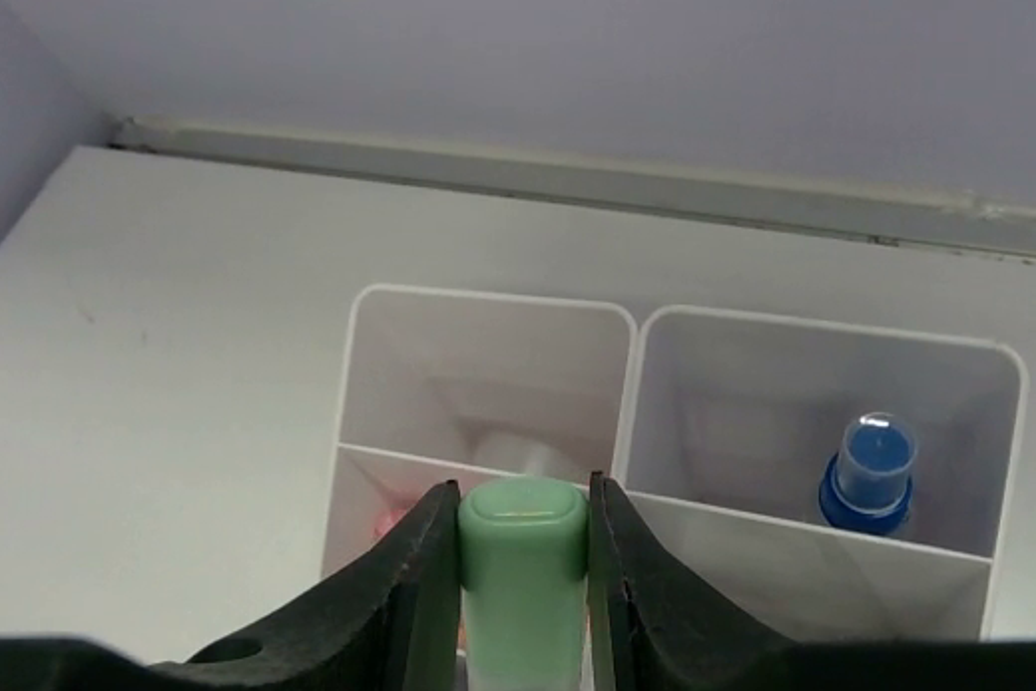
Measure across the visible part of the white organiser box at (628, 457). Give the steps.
Physical size ~ 19.2 cm
Edge pixels: (339, 422), (1006, 504)
Apparent size = sqrt((1006 - 339)**2 + (504 - 422)**2) = 672 px
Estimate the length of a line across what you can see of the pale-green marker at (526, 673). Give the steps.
Physical size ~ 2.2 cm
Edge pixels: (469, 673), (578, 673)
Apparent size = 578 - 469 = 109 px
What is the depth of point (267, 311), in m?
0.452
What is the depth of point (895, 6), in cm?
30.5
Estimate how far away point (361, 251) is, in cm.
45.5
